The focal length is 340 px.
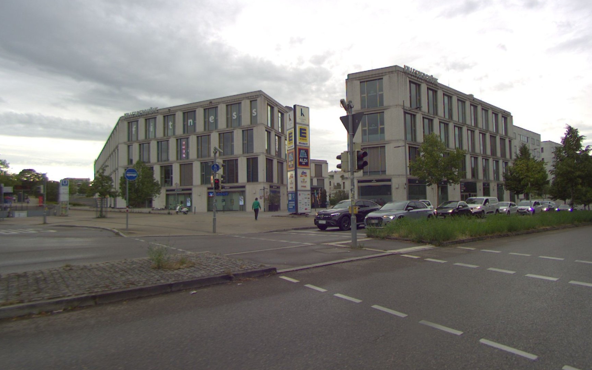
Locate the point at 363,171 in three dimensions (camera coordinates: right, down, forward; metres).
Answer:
(8.20, -1.60, 41.50)

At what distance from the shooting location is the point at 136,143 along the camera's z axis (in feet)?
189

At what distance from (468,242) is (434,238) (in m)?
0.97

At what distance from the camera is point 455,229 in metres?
11.7

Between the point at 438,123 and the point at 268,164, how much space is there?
80.1ft

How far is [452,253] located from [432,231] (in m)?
2.72

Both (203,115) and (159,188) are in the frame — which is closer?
(159,188)

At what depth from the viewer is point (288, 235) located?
1298 cm

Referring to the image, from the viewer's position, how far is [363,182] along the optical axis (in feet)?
135

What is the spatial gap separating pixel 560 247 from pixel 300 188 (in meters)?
22.0

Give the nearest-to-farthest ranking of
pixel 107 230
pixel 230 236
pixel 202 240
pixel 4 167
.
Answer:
pixel 202 240 < pixel 230 236 < pixel 107 230 < pixel 4 167

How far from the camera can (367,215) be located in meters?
16.0

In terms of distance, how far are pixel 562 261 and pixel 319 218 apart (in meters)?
11.5

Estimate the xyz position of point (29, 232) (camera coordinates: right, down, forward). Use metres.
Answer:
(-11.62, 1.97, 14.68)

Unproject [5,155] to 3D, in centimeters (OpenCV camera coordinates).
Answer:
(-3825, -368, 4422)

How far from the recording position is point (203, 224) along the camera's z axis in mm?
18757

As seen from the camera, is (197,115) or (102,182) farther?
(197,115)

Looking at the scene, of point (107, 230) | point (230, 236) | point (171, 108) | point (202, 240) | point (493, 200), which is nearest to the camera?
point (202, 240)

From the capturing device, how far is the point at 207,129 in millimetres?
51358

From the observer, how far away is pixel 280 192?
53.3 metres

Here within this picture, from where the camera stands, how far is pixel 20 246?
31.7ft

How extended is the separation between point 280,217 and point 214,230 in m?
8.30

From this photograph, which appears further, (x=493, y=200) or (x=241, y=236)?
(x=493, y=200)
